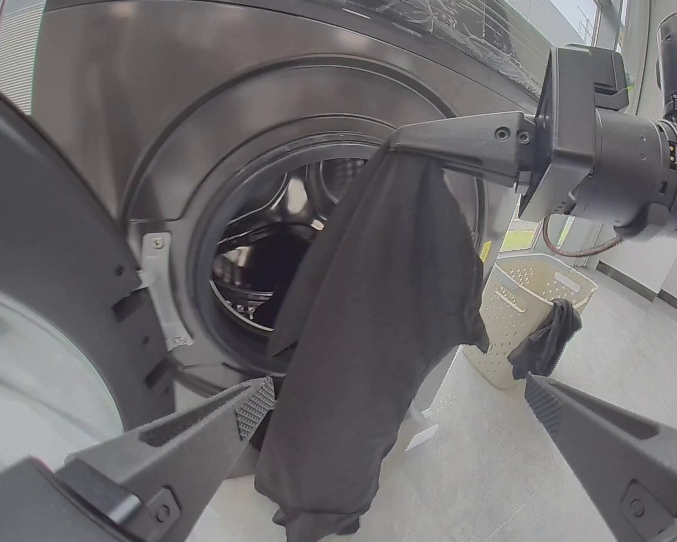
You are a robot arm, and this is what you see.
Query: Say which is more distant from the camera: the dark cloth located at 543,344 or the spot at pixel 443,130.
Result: It's the dark cloth located at 543,344.
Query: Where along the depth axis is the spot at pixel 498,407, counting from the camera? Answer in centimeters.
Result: 68.0 centimeters.
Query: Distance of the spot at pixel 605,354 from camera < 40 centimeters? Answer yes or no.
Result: No
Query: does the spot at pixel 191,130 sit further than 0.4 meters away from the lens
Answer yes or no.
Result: No
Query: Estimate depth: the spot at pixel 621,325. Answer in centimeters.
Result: I'd say 108.0 centimeters.
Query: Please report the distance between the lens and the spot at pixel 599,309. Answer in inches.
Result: It's roughly 48.2 inches from the lens.
